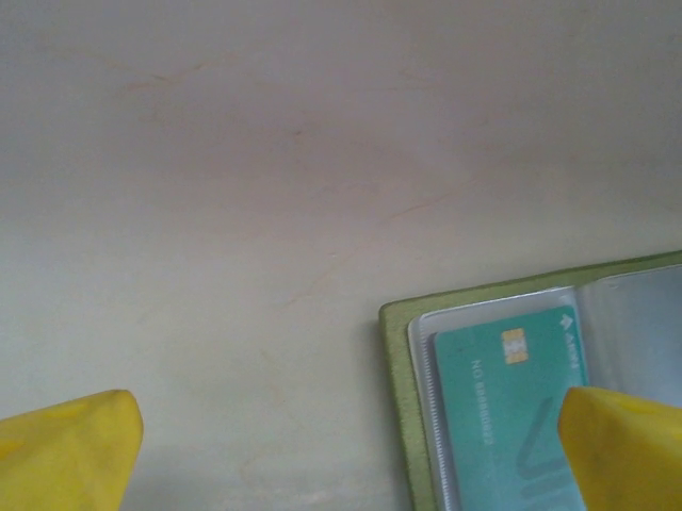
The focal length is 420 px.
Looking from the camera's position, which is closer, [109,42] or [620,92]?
[109,42]

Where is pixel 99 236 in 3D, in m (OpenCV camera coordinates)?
(-0.082, -0.006, 0.140)

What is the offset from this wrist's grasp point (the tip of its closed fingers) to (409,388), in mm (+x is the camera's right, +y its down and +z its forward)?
(21, 9, 45)

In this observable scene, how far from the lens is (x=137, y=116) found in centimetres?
14.4

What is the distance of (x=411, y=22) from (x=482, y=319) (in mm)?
114

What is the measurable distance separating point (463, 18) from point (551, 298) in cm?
11.2

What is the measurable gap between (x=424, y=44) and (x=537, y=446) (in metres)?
0.150

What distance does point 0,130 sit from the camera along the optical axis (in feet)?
0.456

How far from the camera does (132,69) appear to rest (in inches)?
5.71

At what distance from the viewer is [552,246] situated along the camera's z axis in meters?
0.160

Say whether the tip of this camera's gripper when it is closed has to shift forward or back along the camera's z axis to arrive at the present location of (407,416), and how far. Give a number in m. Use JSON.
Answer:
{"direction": "forward", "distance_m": 0.043}

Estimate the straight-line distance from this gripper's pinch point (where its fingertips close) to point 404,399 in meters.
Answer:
0.050

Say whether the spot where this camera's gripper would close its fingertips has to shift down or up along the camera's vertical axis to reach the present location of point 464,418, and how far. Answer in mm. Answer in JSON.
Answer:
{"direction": "down", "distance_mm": 18}

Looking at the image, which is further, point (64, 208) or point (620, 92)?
point (620, 92)

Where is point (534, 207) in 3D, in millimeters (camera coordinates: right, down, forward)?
(74, -18, 160)

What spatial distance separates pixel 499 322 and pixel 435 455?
4.8 centimetres

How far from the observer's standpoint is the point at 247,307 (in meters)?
0.145

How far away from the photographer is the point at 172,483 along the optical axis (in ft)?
0.453

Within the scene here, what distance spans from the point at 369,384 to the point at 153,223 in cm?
9.3

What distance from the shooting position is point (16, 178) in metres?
0.138

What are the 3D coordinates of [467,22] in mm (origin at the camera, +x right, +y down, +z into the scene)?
(49, -90, 161)

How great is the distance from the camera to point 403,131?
0.155 m

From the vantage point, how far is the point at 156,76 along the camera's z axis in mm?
146

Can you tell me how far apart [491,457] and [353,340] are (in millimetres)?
58
